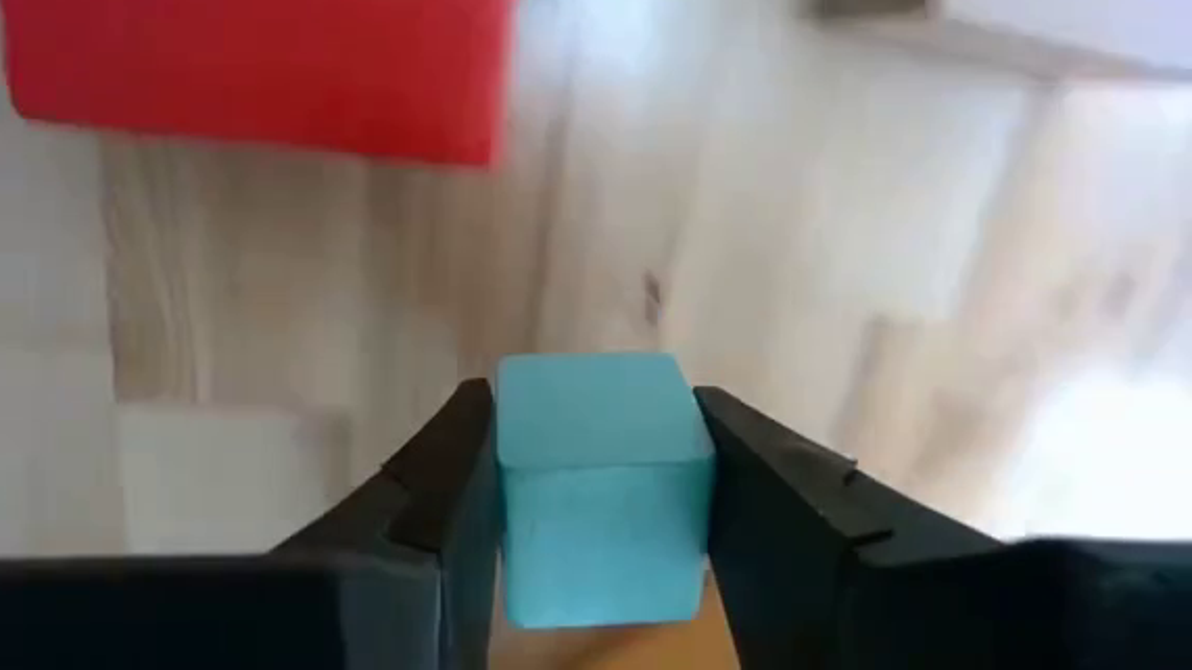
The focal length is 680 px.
Dragging a cursor across the photo from the right edge to the left edge, which would it pass first, the small teal cube @ (600, 466) or the red block @ (253, 28)?
The small teal cube
In image coordinates where x increases rightward, what sign, positive or negative, does the horizontal displacement from the red block @ (253, 28) to the small teal cube @ (600, 466) have?
Positive
